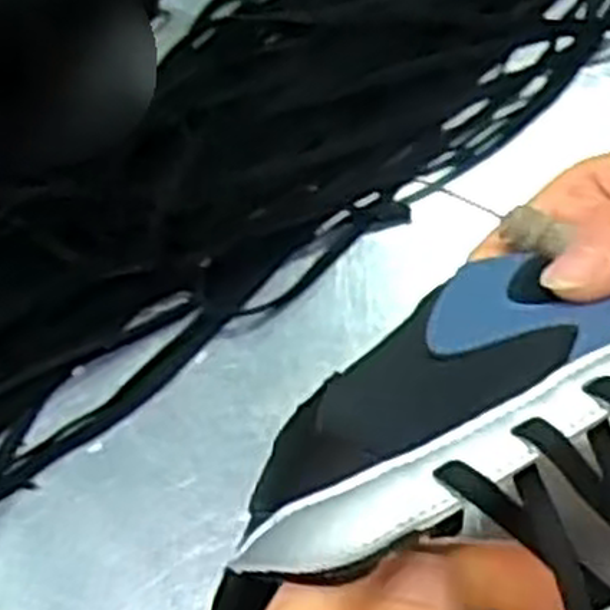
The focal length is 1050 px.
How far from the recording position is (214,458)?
406 mm

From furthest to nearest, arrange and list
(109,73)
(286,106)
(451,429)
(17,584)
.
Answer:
(109,73)
(286,106)
(17,584)
(451,429)

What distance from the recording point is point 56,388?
42.8 cm

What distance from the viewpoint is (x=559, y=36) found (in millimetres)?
446

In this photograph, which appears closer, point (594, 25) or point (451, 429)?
point (451, 429)

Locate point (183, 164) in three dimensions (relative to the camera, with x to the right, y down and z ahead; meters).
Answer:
(-0.048, -0.057, 0.436)

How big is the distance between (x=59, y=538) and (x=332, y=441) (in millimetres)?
195

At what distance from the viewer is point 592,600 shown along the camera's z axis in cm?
21.7

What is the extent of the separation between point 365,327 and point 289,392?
39 mm

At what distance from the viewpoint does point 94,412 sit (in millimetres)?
421

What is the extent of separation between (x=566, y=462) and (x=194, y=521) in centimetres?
20.5

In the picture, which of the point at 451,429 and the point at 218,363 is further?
the point at 218,363

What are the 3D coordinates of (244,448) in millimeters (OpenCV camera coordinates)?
(-22, 55, 406)

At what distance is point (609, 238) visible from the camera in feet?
0.85

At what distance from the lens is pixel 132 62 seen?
0.50 meters

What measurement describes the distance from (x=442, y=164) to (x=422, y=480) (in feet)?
0.81

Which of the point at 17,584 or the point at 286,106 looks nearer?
the point at 17,584

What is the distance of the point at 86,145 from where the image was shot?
1.611 ft

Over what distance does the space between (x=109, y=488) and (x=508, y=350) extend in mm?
212

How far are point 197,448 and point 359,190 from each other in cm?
12.4

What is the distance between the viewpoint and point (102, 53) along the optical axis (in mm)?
492

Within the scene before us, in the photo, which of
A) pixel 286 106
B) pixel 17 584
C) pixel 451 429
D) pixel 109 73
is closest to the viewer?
pixel 451 429

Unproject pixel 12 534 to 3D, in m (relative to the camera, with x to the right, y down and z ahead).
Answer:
(-0.107, 0.085, 0.406)
